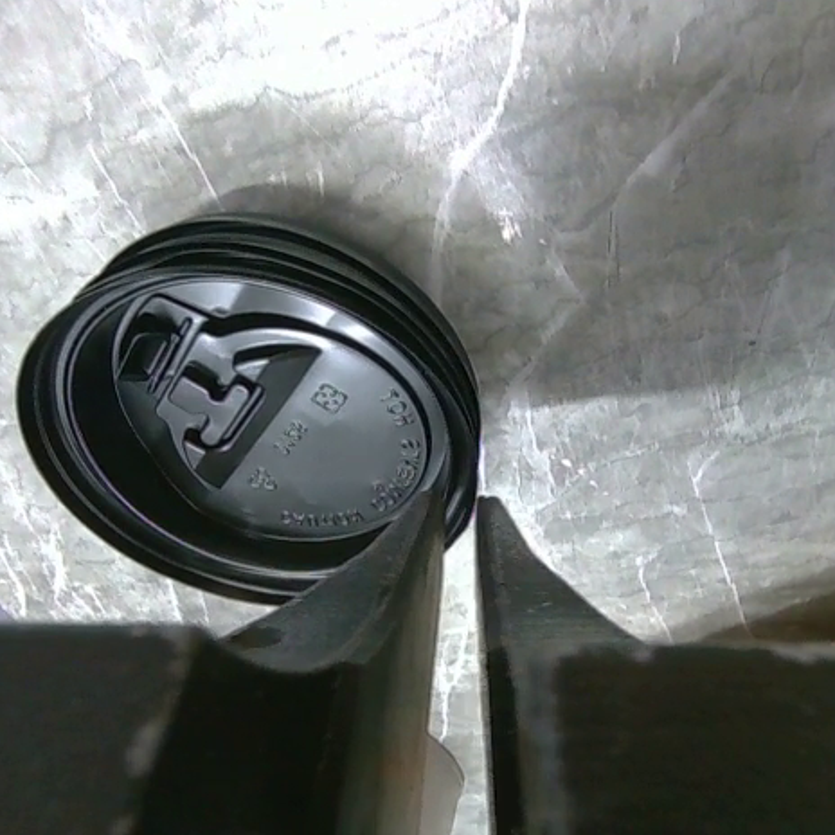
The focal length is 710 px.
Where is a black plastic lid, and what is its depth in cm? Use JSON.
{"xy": [247, 393], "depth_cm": 16.0}
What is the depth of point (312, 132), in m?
0.138
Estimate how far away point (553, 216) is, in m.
0.139
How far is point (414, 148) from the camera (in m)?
0.136
